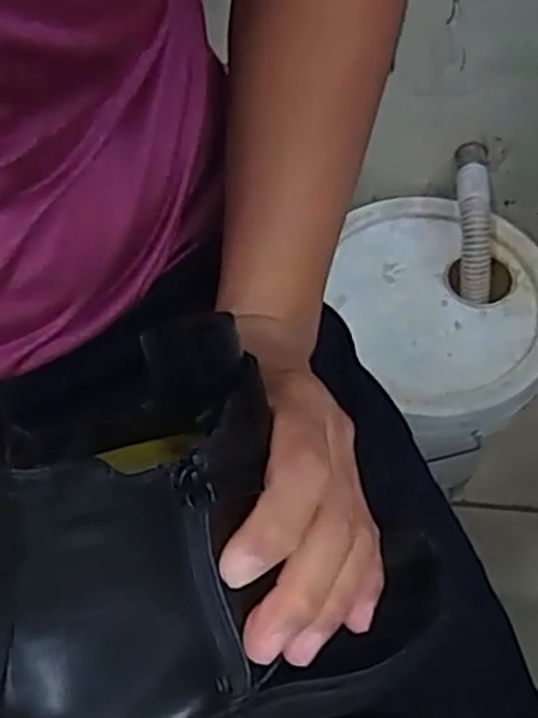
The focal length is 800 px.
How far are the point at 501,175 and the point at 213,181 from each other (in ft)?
1.988

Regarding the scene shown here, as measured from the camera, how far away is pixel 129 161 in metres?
0.380

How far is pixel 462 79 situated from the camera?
0.868m

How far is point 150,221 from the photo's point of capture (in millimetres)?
400

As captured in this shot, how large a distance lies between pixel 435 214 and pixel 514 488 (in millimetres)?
466

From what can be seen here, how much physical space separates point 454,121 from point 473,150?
43 mm

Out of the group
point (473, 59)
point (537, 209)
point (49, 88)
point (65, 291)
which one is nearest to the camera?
point (49, 88)

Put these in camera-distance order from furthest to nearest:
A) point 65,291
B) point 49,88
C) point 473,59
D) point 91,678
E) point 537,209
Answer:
point 537,209 > point 473,59 > point 65,291 > point 49,88 > point 91,678

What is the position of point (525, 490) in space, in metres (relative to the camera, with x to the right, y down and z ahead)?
(0.383, 0.198, 1.199)

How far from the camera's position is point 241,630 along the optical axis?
0.278m

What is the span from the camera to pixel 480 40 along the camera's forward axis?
0.831 meters

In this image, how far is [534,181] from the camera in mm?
962

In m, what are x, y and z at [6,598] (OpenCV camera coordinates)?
(-0.084, 0.076, 0.249)

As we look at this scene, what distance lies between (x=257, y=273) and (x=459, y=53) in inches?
22.48

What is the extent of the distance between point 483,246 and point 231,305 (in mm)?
557

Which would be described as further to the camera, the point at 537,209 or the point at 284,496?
the point at 537,209

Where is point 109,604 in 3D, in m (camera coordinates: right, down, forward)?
(-0.054, 0.083, 0.265)

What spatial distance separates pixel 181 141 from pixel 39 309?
0.114 meters

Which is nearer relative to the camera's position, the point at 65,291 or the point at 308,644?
the point at 308,644

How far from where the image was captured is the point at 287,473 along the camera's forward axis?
0.271 meters

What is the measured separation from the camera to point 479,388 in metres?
0.851

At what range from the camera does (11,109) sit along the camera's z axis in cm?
30.4

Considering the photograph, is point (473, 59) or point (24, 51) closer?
point (24, 51)
